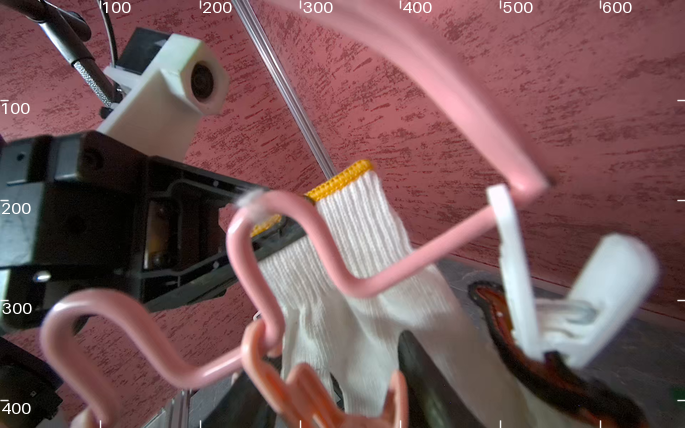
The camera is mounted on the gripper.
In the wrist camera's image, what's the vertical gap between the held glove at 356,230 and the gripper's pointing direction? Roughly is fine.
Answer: Estimate: 3 cm up.
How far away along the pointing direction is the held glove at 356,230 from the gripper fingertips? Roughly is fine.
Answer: About 4 cm along the axis.
